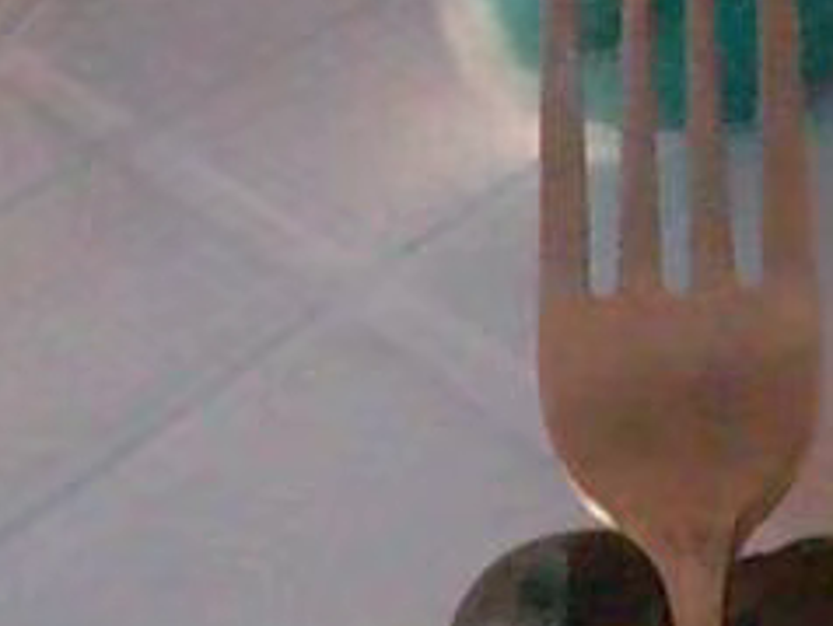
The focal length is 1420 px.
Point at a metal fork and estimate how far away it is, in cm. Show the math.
Location: (673, 396)
Edges: (565, 465), (796, 465)
Apparent size = 796 - 565 = 231 px
True size ~ 1.8 cm
Distance = focal length * true size / apparent size = 1420 * 1.8 / 231 = 11.1 cm
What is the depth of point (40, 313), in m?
0.25
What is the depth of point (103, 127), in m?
0.32
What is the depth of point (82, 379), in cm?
23.2
